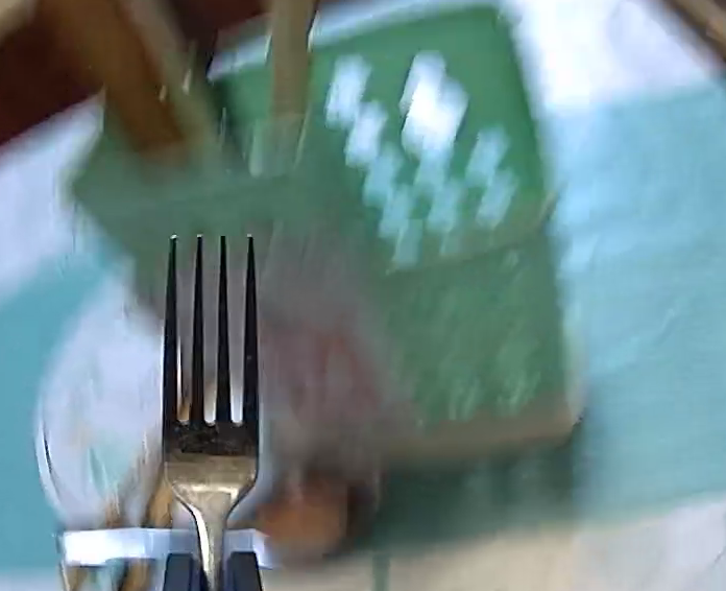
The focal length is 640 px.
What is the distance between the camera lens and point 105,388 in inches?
12.74

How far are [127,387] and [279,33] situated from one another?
221 mm

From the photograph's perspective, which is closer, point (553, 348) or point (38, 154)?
point (553, 348)

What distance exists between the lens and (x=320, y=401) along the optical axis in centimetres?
20.6

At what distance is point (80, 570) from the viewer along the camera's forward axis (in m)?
0.25

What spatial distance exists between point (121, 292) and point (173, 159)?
0.669 ft

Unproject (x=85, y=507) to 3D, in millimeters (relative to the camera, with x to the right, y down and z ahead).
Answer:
(-133, 102, 276)

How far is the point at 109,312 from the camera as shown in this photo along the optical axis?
366 millimetres

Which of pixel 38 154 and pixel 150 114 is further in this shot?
pixel 38 154

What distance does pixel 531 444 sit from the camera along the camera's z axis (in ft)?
0.74

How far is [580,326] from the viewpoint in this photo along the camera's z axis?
25.7cm

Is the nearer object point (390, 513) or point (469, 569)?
point (469, 569)

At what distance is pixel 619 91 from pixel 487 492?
25.1 cm

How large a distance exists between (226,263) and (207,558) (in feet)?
0.24

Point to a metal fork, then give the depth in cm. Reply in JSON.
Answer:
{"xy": [212, 438], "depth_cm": 13.1}

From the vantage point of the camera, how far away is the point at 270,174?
0.458ft

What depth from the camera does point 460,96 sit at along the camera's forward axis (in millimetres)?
185

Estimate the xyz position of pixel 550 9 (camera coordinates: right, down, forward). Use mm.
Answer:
(146, -210, 425)
